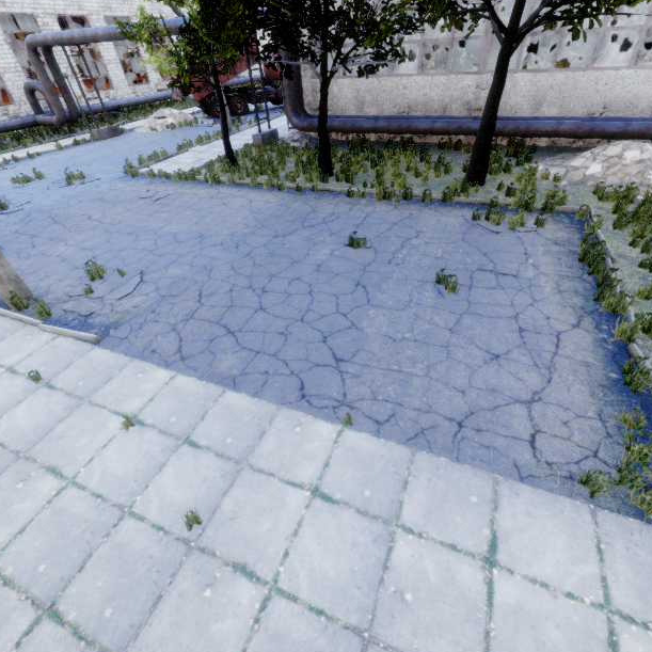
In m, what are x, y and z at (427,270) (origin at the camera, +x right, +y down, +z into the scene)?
(2.33, -1.28, 7.81)

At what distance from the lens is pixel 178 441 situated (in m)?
4.80

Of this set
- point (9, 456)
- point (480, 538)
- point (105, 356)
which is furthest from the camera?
point (105, 356)

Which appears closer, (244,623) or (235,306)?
(244,623)

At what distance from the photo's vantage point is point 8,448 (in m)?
4.90

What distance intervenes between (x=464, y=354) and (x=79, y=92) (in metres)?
39.5

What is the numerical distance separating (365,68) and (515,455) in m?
13.2

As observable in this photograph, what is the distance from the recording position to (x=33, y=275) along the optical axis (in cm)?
881

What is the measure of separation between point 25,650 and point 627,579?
5.74 meters

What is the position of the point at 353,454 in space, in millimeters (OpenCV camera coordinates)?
(366, 1677, 4469)

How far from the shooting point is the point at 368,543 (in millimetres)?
3663

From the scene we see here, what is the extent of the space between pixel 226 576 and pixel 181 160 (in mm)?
18276

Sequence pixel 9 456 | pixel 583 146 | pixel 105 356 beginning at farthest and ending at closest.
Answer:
pixel 583 146 > pixel 105 356 > pixel 9 456

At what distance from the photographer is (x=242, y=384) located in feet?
18.1

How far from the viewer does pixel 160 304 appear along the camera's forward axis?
744cm

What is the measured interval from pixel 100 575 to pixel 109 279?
22.2 feet

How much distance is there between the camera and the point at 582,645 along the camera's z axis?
2.94 m

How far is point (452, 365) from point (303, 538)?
133 inches

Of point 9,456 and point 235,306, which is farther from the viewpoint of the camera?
point 235,306

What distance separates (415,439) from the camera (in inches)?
180

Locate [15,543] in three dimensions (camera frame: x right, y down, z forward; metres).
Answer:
(-3.51, 2.46, 3.92)

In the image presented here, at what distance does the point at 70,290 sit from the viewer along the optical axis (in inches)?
313

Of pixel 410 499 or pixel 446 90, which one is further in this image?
pixel 446 90
